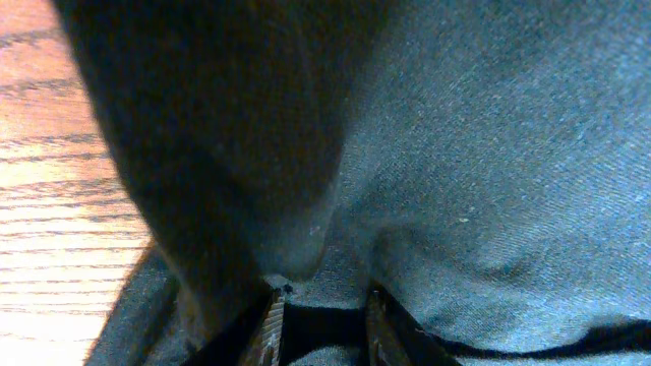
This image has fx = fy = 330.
In image space from the wrist cam, does the gripper go up or down toward the dark fabric at pixel (423, 141)? The answer is up.
Where's the dark fabric at pixel (423, 141) relative to the claw, left or right? Right for the dark fabric at pixel (423, 141).
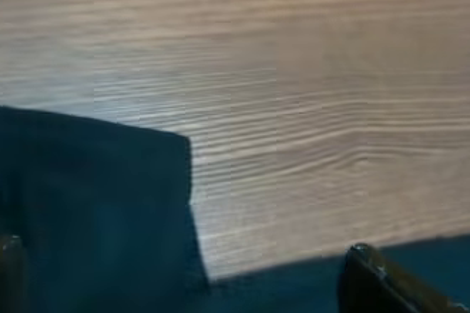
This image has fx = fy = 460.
Where's the dark fabric at pixel (69, 181) relative to the claw, left or right? Left for the dark fabric at pixel (69, 181).
